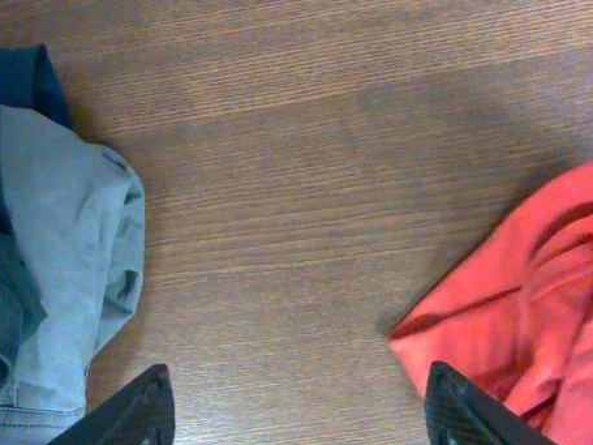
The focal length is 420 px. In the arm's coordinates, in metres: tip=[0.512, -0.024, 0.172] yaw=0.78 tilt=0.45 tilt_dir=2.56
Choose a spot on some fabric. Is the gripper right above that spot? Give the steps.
Fabric: pixel (568, 319)
Going straight down, the gripper lands at: (328, 285)
Gap right in the picture ≈ 0.125 m
Gap up in the picture ≈ -0.009 m
Picture right, in the arm's axes = (cos(yaw), sin(yaw)) = (cos(0.78), sin(0.78)) = (0.711, 0.703)
Picture up, in the arm's axes = (-sin(yaw), cos(yaw)) = (-0.703, 0.711)
Move = gap right · picture right + gap up · picture up = 0.125 · (0.711, 0.703) + (-0.009) · (-0.703, 0.711) = (0.095, 0.081) m
Goal = tip + move = (0.512, -0.024) + (0.095, 0.081) = (0.607, 0.057) m
Length of the move = √(0.095² + 0.081²) = 0.125 m
Lined up (within 0.02 m)? 0.125 ≥ 0.02, so no
